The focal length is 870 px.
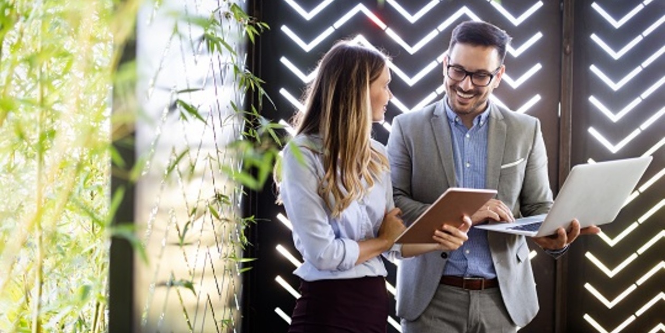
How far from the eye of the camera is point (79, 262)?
5.33 feet

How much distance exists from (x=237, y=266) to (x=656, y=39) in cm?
220

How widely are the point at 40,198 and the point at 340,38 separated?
8.97 feet

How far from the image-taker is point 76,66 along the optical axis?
5.14 ft

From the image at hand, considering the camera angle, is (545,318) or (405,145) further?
(545,318)

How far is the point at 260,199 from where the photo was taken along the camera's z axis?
4000 millimetres

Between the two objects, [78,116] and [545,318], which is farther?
[545,318]

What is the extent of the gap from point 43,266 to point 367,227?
110 cm

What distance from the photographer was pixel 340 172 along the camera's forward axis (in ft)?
7.69

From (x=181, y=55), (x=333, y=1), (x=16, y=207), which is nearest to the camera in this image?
(x=16, y=207)

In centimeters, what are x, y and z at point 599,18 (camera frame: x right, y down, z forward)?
(124, -69, 405)

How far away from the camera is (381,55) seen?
2.48 m

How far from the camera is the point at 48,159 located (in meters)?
1.54

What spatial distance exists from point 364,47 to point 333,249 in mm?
586

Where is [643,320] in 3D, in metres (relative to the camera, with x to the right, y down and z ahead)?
(1.47, 0.73, 4.12)

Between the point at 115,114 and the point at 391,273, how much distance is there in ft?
8.84

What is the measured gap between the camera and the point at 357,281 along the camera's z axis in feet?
7.87

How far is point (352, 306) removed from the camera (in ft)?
7.73

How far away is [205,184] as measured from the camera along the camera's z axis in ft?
8.00

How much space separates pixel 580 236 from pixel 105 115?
2.95m

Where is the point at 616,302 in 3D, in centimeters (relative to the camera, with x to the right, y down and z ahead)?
(133, 64, 411)

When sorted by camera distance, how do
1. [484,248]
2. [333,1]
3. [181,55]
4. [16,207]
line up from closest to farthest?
[16,207]
[181,55]
[484,248]
[333,1]

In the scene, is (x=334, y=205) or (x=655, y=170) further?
(x=655, y=170)
